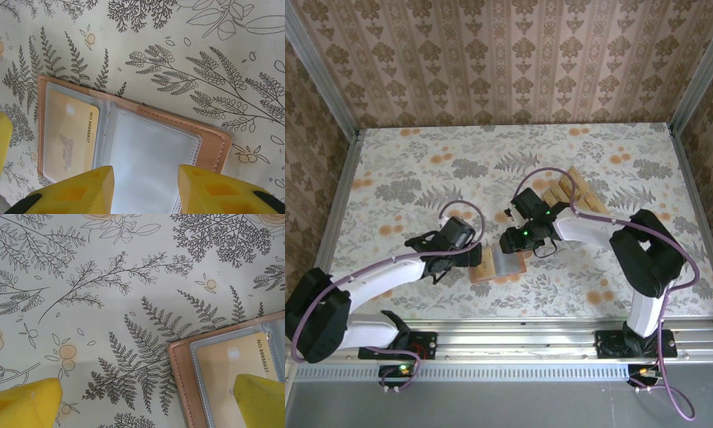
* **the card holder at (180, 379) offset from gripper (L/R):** right 2.6 cm
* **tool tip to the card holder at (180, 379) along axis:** 3.0 cm
